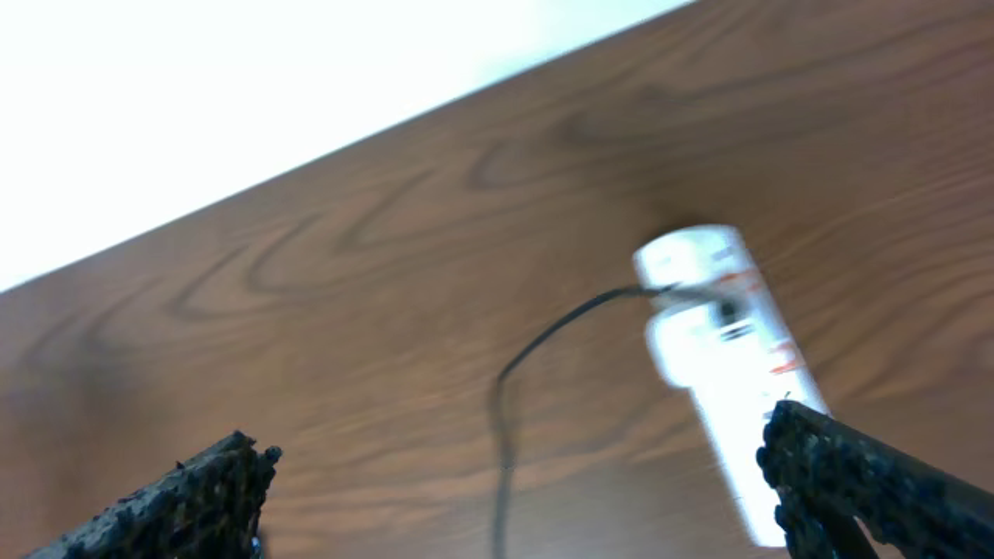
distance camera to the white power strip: 0.30 m
